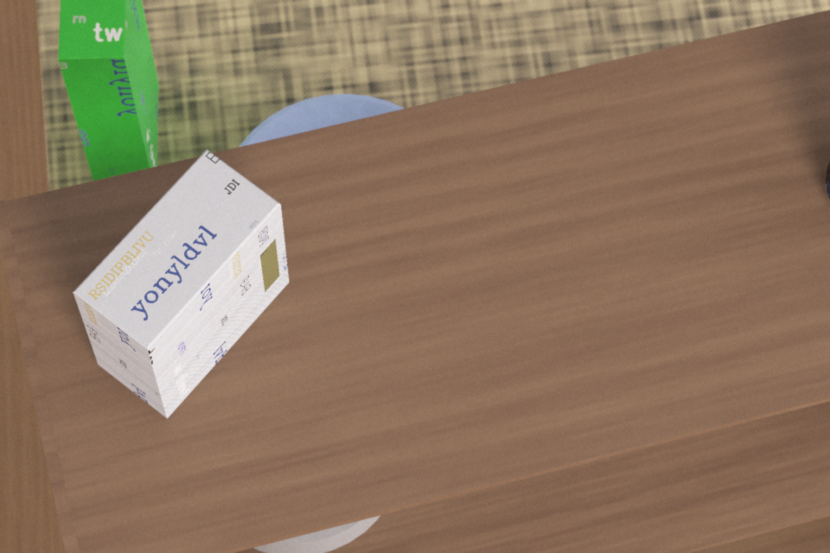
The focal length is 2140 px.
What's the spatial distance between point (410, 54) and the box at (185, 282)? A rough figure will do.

The distance is about 0.6 meters.

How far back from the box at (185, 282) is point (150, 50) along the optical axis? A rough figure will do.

by 0.5 meters

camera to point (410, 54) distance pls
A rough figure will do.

That's 1.4 meters.

